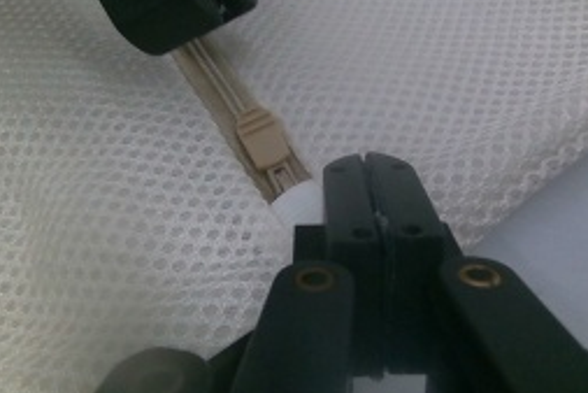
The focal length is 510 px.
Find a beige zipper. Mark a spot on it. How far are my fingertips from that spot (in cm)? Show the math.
Where the fingertips would meet: pixel (359, 196), depth ≈ 11.2 cm
Beige zipper: pixel (249, 126), depth ≈ 12.0 cm
Ahead = object depth − fingertip depth = 12.0 − 11.2 = 0.8 cm
Right of the fingertips ≈ -2.5 cm
Down from the fingertips ≈ -1.6 cm
Total distance = √(ahead² + right² + down²) = √(0.8² + (-2.5)² + (-1.6)²) = 3.1 cm
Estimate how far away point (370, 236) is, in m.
0.078
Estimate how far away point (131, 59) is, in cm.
14.1
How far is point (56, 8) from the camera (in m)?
0.157
